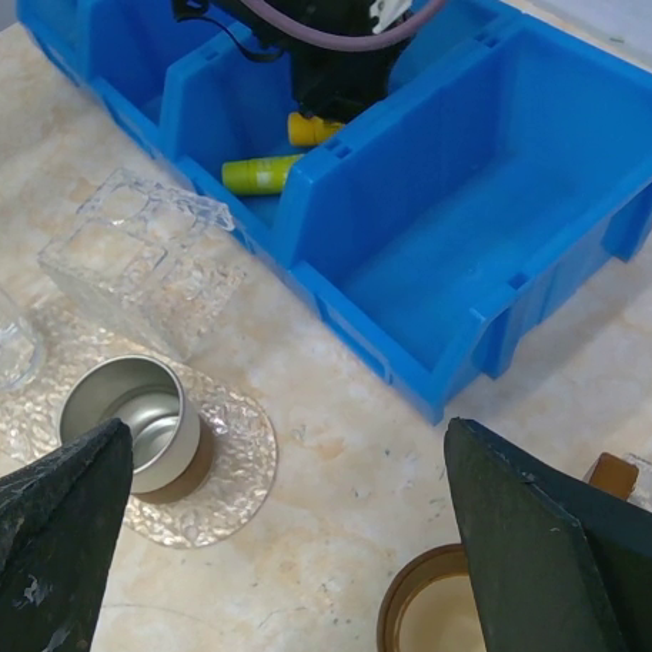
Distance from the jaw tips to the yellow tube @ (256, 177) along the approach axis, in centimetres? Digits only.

35.5

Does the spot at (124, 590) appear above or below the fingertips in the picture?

below

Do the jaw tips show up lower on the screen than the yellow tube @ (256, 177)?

yes

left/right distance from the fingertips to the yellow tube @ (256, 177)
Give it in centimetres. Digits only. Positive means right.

-3.9

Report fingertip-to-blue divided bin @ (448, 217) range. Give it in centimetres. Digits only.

37.7

